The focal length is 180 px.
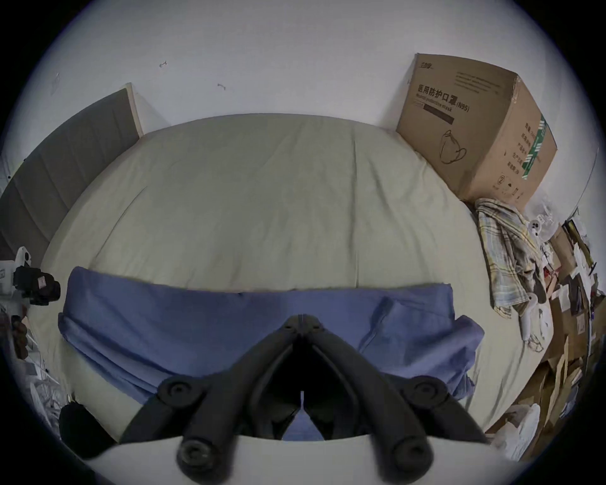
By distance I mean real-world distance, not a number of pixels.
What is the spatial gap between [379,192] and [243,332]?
36.0cm

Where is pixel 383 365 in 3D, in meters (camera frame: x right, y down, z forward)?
(0.092, 0.140, 0.160)

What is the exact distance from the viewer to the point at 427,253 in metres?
0.268

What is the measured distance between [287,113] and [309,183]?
64.6 centimetres

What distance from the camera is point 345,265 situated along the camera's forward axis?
242 mm

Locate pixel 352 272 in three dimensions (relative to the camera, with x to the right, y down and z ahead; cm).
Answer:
(6.7, 4.0, 23.6)

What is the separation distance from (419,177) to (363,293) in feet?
1.424

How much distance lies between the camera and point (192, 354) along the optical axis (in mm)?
150

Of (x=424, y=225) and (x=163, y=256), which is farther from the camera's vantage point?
(x=424, y=225)

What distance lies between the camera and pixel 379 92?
621 millimetres

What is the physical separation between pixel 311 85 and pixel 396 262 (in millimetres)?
849

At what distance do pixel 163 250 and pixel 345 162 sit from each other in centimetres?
44.0

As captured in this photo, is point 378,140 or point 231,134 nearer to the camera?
point 231,134

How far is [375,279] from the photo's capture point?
232 mm

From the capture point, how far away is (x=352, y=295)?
0.212m

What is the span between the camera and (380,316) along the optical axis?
19.8 cm

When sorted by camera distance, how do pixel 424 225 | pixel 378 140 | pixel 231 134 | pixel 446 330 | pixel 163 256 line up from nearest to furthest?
pixel 446 330 < pixel 163 256 < pixel 424 225 < pixel 231 134 < pixel 378 140

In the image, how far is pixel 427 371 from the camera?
15.1 centimetres

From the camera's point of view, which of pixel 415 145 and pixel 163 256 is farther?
pixel 415 145

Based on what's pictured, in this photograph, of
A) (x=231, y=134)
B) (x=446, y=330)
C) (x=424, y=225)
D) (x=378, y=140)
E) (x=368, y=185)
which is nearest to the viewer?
(x=446, y=330)

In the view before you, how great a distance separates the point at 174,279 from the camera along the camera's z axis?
20.3cm

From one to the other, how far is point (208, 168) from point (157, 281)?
288mm

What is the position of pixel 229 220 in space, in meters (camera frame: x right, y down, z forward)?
(-0.118, -0.036, 0.272)
